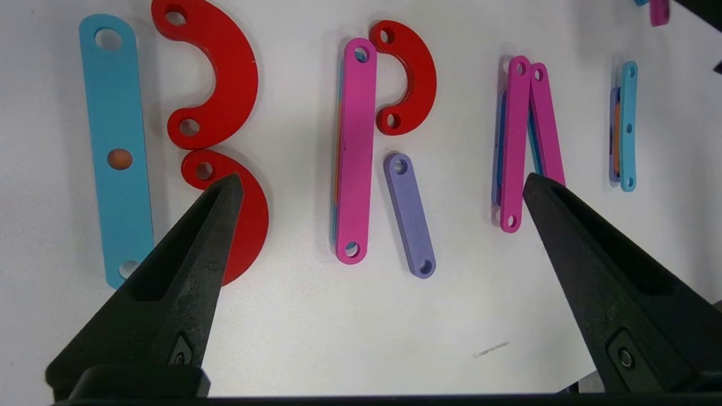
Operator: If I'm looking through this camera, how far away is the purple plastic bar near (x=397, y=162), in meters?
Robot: 0.237 metres
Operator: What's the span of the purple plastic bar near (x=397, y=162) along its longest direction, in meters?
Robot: 0.087 metres
